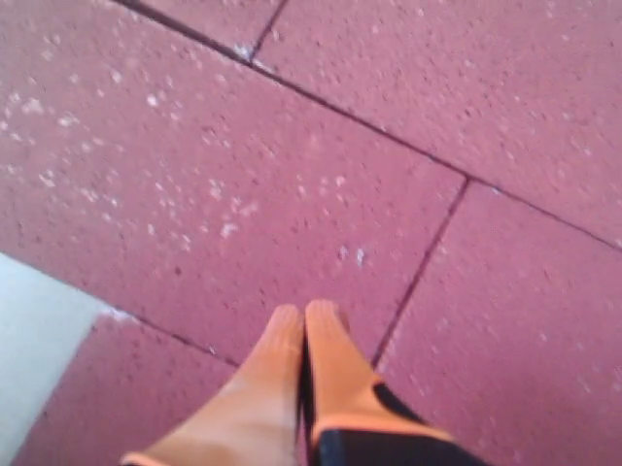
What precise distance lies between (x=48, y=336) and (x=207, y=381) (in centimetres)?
6.5

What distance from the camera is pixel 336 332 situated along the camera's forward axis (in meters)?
0.099

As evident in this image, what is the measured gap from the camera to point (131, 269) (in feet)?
0.645

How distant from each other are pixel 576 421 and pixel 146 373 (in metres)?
0.178

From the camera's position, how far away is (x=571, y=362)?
202 millimetres

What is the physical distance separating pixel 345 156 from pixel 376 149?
0.014 meters

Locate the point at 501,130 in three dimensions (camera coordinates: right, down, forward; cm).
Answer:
(8.3, -3.6, 20.9)

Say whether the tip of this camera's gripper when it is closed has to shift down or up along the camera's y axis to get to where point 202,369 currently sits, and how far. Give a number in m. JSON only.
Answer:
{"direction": "down", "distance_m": 0.032}

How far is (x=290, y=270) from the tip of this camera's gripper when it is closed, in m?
0.081

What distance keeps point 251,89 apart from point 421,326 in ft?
0.405

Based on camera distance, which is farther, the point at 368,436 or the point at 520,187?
the point at 520,187

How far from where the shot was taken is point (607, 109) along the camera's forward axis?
212 mm

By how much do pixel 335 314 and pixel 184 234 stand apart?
0.354ft

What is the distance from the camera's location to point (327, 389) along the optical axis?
0.258 feet

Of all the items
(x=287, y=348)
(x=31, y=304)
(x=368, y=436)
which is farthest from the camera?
(x=31, y=304)

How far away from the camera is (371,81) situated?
208 mm

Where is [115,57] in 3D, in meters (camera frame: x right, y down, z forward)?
(-0.082, -0.065, 0.204)

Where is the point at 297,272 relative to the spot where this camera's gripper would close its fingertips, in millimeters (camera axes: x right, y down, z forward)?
(-4, -7, 80)

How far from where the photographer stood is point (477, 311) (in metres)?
0.202

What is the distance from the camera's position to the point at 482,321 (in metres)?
0.202

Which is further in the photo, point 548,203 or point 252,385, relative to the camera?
point 548,203

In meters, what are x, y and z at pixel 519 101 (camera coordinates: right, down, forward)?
(0.091, -0.048, 0.210)

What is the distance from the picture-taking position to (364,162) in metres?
0.205

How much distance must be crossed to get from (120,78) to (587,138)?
0.201 metres

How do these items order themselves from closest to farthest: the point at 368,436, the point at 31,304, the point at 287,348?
the point at 368,436, the point at 287,348, the point at 31,304

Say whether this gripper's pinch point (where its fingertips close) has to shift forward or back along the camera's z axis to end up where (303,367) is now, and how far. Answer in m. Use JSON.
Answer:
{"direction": "back", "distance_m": 0.023}

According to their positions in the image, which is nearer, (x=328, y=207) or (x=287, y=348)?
(x=287, y=348)
